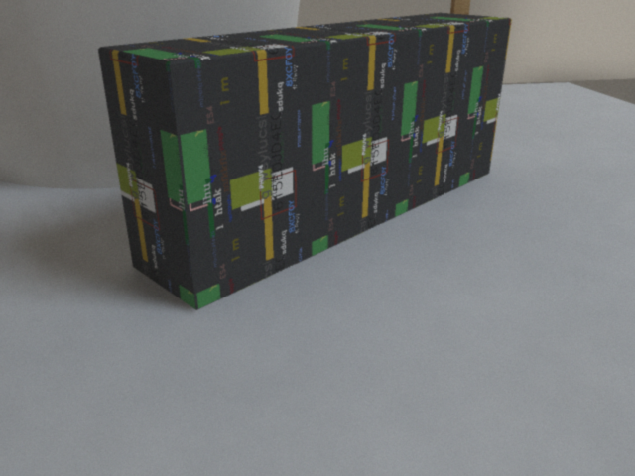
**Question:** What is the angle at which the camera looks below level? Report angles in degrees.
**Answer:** 26 deg

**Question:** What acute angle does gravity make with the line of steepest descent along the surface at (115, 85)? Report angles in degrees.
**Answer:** 0 deg

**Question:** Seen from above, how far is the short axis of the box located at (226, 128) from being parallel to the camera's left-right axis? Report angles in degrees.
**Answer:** 45 deg

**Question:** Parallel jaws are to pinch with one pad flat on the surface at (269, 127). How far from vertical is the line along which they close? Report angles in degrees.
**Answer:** 90 deg

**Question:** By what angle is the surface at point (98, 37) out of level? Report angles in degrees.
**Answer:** 82 deg

